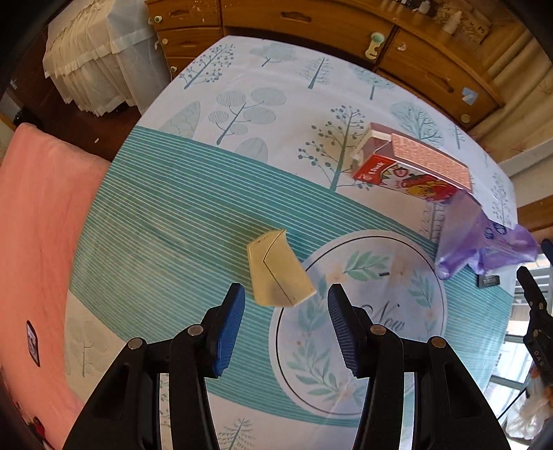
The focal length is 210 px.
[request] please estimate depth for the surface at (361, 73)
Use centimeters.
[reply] 24.8 centimeters
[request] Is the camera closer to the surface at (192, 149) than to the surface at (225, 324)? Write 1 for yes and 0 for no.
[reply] 0
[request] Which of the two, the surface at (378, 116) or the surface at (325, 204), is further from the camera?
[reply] the surface at (378, 116)
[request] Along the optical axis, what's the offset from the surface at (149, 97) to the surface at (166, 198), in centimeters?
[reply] -59.2 centimeters
